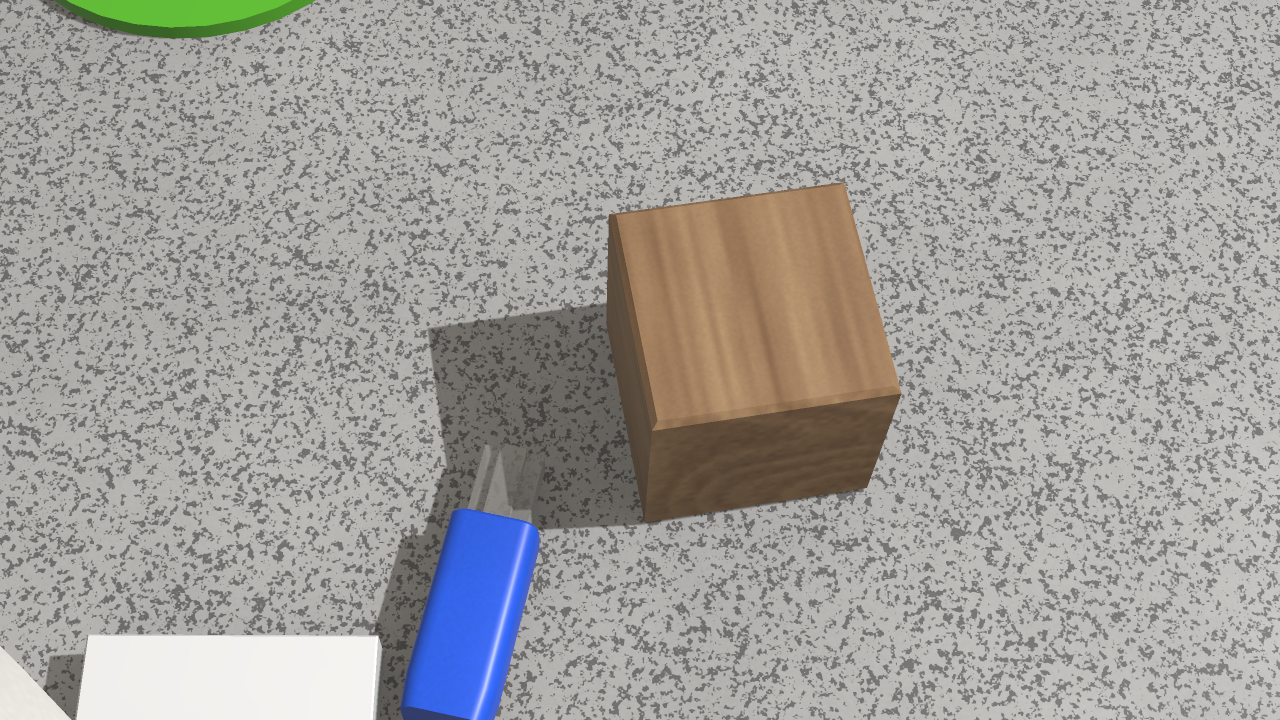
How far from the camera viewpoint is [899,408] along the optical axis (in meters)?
0.352

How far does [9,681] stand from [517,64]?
27.5 cm

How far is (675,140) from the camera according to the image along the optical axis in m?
0.380

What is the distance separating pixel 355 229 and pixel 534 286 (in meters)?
0.040

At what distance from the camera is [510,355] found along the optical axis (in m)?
0.355

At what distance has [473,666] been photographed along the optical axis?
0.311 m

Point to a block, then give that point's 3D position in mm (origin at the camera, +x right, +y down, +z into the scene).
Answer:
[747,350], at (19, -2, 307)

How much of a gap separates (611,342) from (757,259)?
0.048m

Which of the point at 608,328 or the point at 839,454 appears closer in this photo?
the point at 839,454

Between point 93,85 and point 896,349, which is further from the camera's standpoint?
point 93,85

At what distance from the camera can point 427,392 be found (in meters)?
0.351

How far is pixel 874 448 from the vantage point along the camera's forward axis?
12.81 inches

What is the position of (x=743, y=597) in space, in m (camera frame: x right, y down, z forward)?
(0.020, 0.045, 0.333)

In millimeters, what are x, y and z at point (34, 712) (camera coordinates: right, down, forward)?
(-45, 26, 129)

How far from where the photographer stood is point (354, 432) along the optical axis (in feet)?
1.136

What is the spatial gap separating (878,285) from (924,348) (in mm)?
17

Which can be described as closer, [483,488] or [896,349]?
[483,488]

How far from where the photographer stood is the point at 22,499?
33.8 cm
